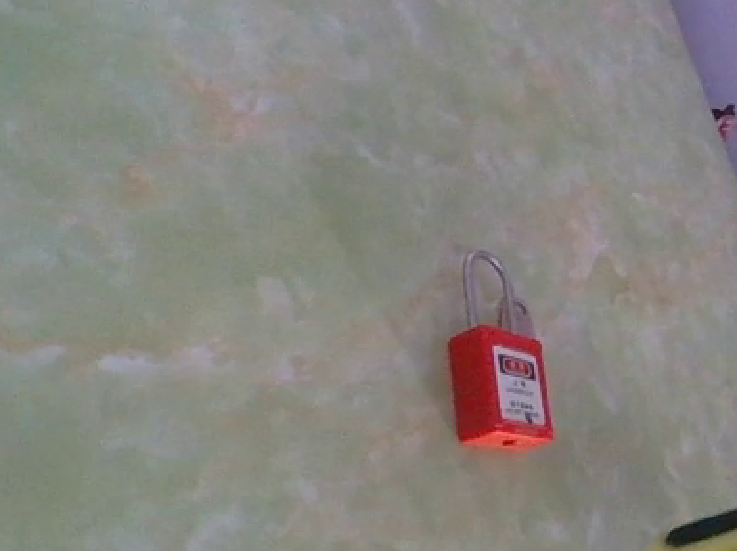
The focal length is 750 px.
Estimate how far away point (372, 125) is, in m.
0.33
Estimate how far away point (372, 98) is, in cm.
33.1
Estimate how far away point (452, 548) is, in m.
0.28
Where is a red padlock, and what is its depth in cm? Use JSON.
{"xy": [498, 385], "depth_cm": 29.7}
